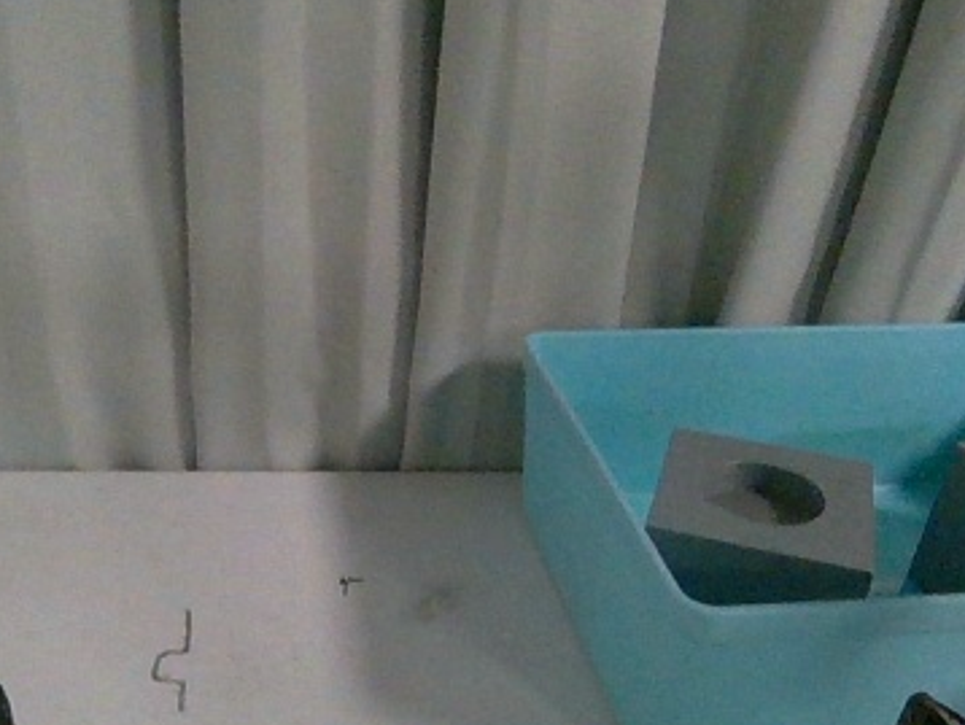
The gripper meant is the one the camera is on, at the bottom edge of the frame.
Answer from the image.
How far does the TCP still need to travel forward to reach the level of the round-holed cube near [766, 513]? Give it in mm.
around 327 mm

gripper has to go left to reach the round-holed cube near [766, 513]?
nope

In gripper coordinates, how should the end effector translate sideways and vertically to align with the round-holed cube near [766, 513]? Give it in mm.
right by 184 mm, down by 181 mm

